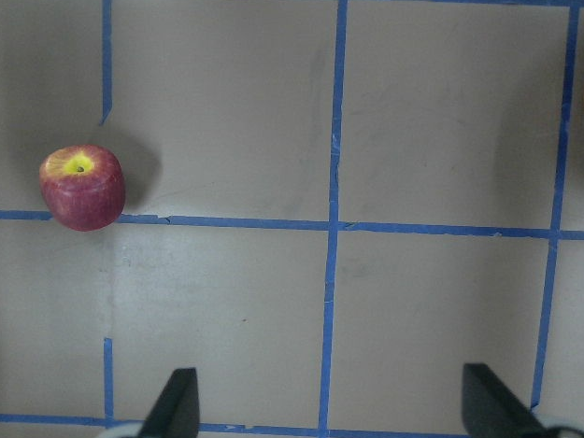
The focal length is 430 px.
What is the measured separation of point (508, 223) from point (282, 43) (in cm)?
30.4

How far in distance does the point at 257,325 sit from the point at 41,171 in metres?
0.266

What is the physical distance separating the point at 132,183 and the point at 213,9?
199 mm

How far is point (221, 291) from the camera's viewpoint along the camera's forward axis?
18.81 inches

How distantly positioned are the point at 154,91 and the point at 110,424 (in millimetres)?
378

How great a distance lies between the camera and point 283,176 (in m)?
0.461

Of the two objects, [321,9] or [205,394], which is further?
[205,394]

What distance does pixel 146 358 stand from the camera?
0.489 metres

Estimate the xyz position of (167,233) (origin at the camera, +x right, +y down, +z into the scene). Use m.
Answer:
(-0.135, 0.016, 0.473)

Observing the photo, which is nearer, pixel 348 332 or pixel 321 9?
pixel 321 9

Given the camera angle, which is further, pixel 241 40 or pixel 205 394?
pixel 205 394

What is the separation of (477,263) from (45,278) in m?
0.473

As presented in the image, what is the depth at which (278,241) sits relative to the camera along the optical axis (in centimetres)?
47.0

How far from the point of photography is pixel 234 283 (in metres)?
0.476

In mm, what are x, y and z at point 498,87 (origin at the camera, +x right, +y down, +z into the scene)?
(212, -136, 445)

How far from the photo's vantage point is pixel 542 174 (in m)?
0.453

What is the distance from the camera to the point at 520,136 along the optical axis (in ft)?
1.475

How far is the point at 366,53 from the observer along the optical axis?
0.445 meters

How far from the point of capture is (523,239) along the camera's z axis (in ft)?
1.516

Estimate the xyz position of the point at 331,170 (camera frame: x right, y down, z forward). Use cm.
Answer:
(4.1, -5.1, 45.9)

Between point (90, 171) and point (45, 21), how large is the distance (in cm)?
17.6
